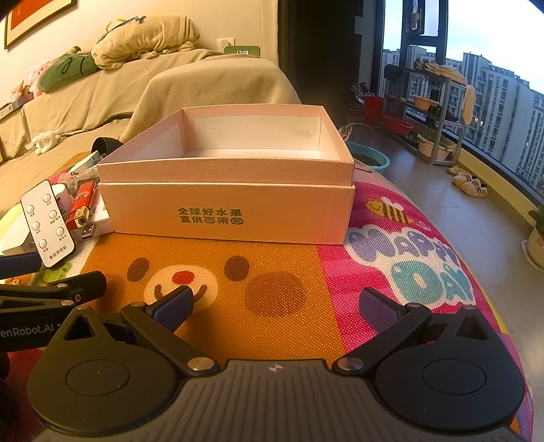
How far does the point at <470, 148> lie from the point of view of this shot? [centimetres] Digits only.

164.9

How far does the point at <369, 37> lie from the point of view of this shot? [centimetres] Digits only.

265.1

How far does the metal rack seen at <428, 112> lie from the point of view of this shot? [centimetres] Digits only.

167.5

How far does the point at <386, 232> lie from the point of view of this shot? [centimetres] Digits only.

20.5

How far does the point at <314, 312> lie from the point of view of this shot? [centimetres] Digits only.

14.6

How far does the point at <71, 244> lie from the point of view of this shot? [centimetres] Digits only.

17.3

